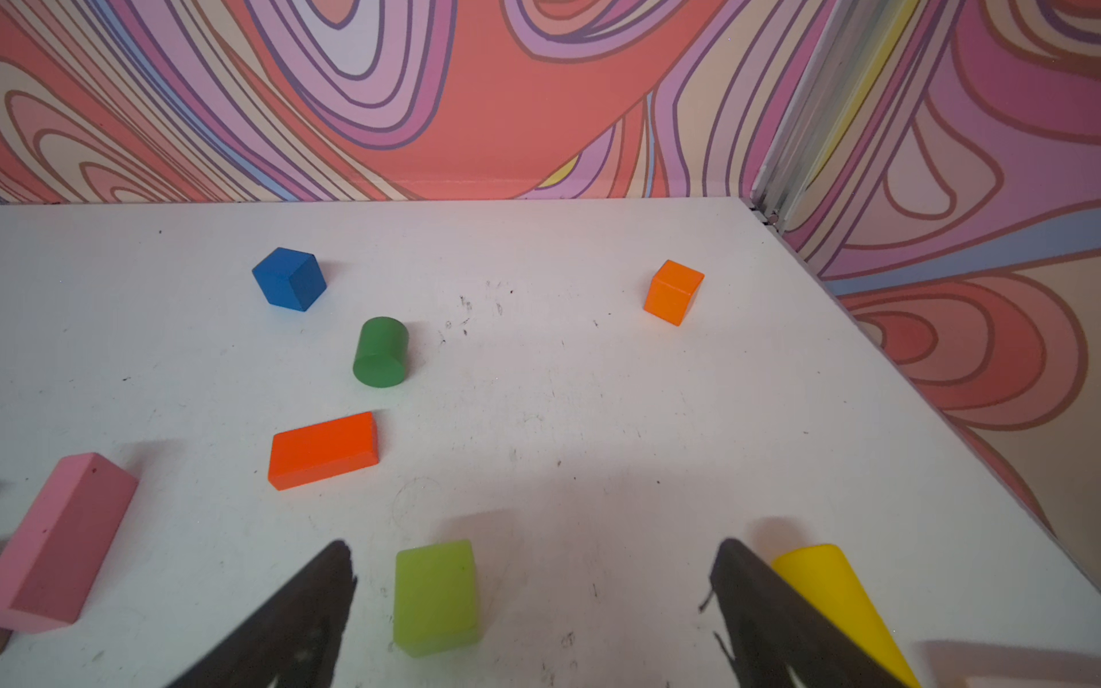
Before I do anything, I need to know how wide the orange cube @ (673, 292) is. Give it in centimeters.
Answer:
3.2 cm
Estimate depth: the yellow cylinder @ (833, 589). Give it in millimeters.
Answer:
155 mm
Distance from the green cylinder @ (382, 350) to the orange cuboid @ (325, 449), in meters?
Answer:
0.059 m
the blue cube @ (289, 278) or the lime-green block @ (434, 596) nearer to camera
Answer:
the lime-green block
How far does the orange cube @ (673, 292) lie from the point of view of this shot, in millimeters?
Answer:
281 mm
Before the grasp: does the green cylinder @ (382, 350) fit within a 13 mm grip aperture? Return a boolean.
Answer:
false
